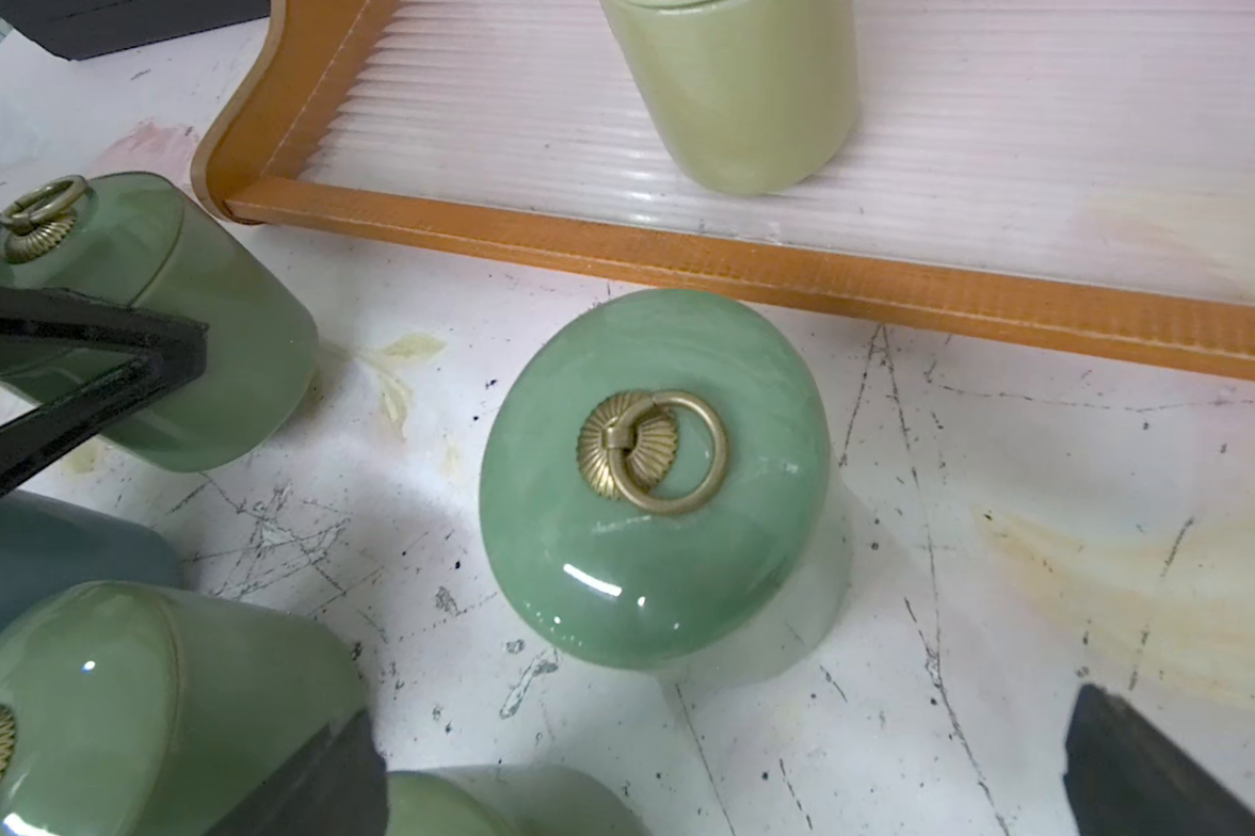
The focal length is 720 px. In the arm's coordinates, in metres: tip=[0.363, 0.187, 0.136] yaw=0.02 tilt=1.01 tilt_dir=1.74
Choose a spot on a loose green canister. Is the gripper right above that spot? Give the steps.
Loose green canister: pixel (658, 487)
Going straight down, the gripper lands at: (819, 771)
Gap right in the picture: about -0.019 m
Gap up in the picture: about 0.043 m
Picture right, in the arm's axes = (cos(yaw), sin(yaw)) = (cos(0.02), sin(0.02)) = (1.000, 0.020)
Picture up, in the arm's axes = (-sin(yaw), cos(yaw)) = (-0.020, 1.000)
Move = gap right * picture right + gap up * picture up = -0.019 * (1.000, 0.020) + 0.043 * (-0.020, 1.000) = (-0.020, 0.043) m
Goal = tip + move = (0.363, 0.187) + (-0.020, 0.043) = (0.343, 0.230) m
Distance to move = sqrt((-0.020)^2 + 0.043^2) = 0.047 m
Lined up (within 0.02 m)? 0.047 >= 0.02, so no
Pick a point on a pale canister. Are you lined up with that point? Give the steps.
Pale canister: pixel (726, 12)
Going straight down, the gripper lands at: (819, 771)
Gap right in the picture: about -0.005 m
Gap up in the picture: about 0.166 m
Picture right, in the arm's axes = (cos(yaw), sin(yaw)) = (cos(0.02), sin(0.02)) = (1.000, 0.020)
Picture up, in the arm's axes = (-sin(yaw), cos(yaw)) = (-0.020, 1.000)
Move = gap right * picture right + gap up * picture up = -0.005 * (1.000, 0.020) + 0.166 * (-0.020, 1.000) = (-0.008, 0.166) m
Goal = tip + move = (0.363, 0.187) + (-0.008, 0.166) = (0.355, 0.353) m
Distance to move = sqrt((-0.008)^2 + 0.166^2) = 0.166 m
Lined up (within 0.02 m)? 0.166 >= 0.02, so no
